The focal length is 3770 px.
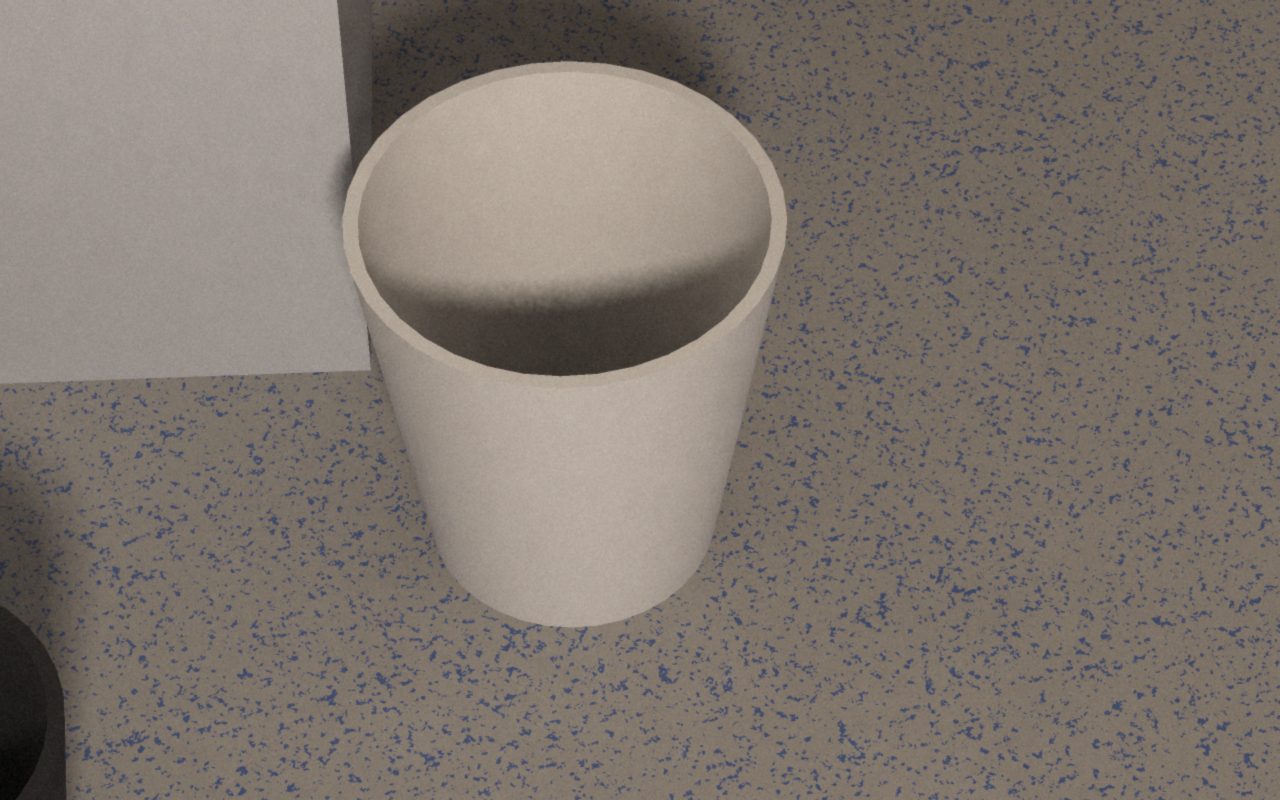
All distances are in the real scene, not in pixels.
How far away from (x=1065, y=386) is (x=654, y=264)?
10.2 cm

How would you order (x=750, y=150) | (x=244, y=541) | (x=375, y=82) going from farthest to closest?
(x=375, y=82) > (x=244, y=541) > (x=750, y=150)

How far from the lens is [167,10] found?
0.745 meters

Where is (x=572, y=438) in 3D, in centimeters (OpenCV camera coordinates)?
(-1.3, 0.7, 72.1)

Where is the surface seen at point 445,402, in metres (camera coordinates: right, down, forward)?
(-0.037, 0.000, 0.723)

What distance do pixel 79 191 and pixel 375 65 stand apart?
12.6 centimetres

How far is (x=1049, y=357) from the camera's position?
83.2 cm

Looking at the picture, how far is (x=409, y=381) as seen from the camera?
0.728 metres

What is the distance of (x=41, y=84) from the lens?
75.9cm

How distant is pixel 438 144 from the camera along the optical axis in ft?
2.492

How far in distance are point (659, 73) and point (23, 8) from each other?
7.62 inches

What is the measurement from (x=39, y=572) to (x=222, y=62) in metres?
0.119

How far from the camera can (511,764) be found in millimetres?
763

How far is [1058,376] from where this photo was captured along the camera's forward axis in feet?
2.718

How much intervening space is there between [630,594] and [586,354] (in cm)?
6.0

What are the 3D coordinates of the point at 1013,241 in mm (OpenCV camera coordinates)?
(85, -36, 854)

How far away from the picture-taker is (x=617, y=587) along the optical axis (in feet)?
2.538

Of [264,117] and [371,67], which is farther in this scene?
[371,67]

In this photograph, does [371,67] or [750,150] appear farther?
[371,67]

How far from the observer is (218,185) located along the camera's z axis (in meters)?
0.784

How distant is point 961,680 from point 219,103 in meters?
0.192

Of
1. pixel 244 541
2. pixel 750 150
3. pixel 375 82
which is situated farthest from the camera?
pixel 375 82
